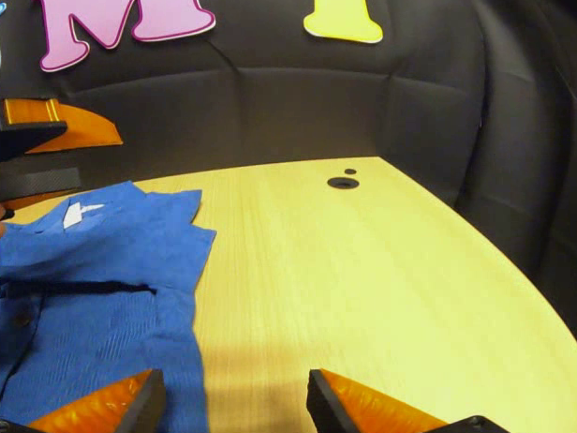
[INFO] straight-line distance the crumpled blue fabric shirt at x=95, y=301 to point x=317, y=242: 24.7 cm
[INFO] the pale yellow wooden tabletop at x=393, y=283 camera distance: 26.8 cm
[INFO] farther one between the crumpled blue fabric shirt at x=95, y=301 and point x=73, y=229: point x=73, y=229
[INFO] depth reading for the draped black cloth wall at x=282, y=109: 55.1 cm
[INFO] depth order point x=345, y=118 vs point x=317, y=242 - farther: point x=345, y=118
[INFO] 3D dist the pale yellow wooden tabletop at x=393, y=283 to the draped black cloth wall at x=282, y=109: 42.9 cm
